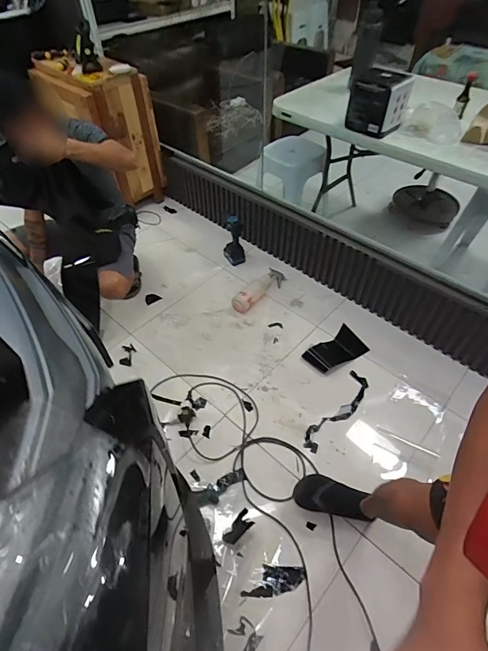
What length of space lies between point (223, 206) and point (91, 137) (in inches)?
33.16

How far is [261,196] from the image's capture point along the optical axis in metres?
1.82

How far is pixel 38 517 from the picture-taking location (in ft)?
1.11

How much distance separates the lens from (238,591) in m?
1.07

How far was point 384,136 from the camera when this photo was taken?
4.275 feet

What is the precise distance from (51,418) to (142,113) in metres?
1.98

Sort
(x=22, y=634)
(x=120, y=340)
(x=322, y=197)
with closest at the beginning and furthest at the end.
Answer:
(x=22, y=634) → (x=120, y=340) → (x=322, y=197)

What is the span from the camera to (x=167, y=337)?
1.65 m

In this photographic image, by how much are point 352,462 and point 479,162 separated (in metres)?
1.06

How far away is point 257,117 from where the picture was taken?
94.21 inches

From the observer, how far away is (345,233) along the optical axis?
1634 millimetres

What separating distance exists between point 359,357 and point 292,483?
594 mm

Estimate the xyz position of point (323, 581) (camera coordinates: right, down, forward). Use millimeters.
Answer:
(232, 741, 1098)

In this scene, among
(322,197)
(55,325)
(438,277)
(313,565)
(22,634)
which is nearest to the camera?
(22,634)

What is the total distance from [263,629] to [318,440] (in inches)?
22.39

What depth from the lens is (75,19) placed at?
2043mm

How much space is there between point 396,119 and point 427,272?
57.0cm

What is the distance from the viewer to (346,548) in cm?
114.3

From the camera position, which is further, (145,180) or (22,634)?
(145,180)

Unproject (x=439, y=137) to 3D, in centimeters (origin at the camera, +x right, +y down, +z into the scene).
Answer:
(66.9, -64.3, 129.9)

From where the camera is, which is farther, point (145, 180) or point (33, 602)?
point (145, 180)

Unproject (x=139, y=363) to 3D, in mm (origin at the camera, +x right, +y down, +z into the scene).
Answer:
(-442, 162, 1601)

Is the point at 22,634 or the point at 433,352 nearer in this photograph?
the point at 22,634
